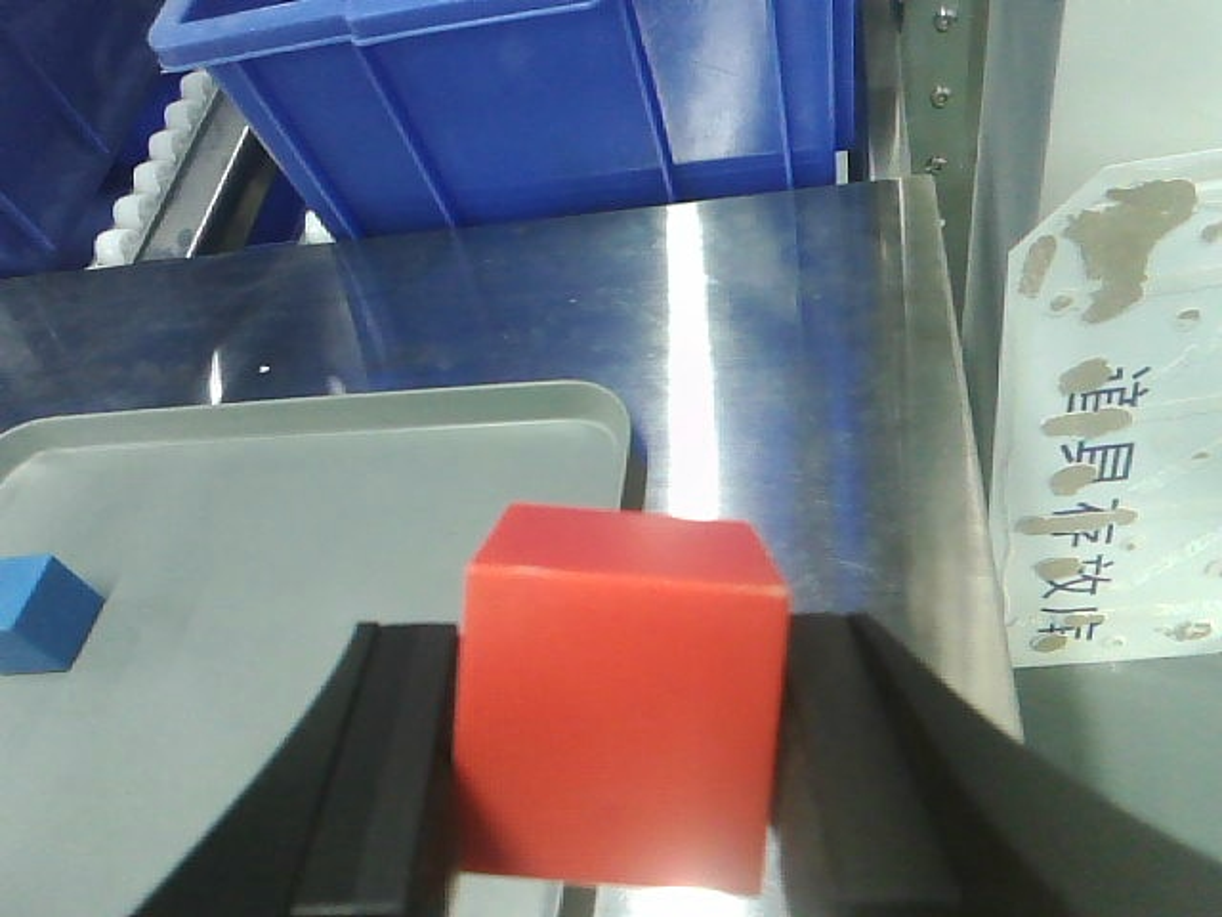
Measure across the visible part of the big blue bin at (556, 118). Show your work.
Actual size ≈ 32.5 cm
Opposite edges: (249, 118), (850, 118)
Size in the image = 850 - 249 = 601 px
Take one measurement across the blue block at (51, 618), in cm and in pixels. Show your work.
Actual size ≈ 4.6 cm
Opposite edges: (51, 556), (51, 671)
Size in the image = 671 - 556 = 115 px
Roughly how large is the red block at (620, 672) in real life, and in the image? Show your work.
Actual size ≈ 4.4 cm
Opposite edges: (601, 881), (635, 512)
Size in the image = sqrt((635 - 601)^2 + (881 - 512)^2) = 371 px
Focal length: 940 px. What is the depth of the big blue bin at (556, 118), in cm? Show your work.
Distance = focal length * actual size / size in the image = 940 * 32.5 / 601 = 50.8 cm
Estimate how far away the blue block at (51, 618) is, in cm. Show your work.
Distance = focal length * actual size / size in the image = 940 * 4.6 / 115 = 37.6 cm
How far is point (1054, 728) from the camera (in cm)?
109.0
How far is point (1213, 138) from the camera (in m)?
0.683
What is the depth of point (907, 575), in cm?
33.2
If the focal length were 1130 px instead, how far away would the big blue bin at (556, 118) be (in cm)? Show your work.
Distance = focal length * actual size / size in the image = 1130 * 32.5 / 601 = 61.1 cm
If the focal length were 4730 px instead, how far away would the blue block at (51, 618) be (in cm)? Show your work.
Distance = focal length * actual size / size in the image = 4730 * 4.6 / 115 = 189.2 cm
